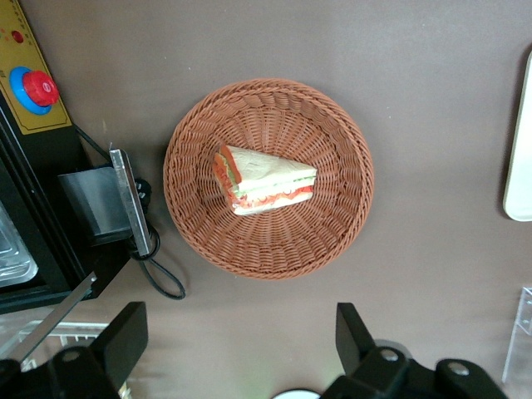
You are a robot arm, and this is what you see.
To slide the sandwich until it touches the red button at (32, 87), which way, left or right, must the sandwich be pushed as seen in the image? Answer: Left.
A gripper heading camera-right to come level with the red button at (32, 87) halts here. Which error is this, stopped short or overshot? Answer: Overshot.
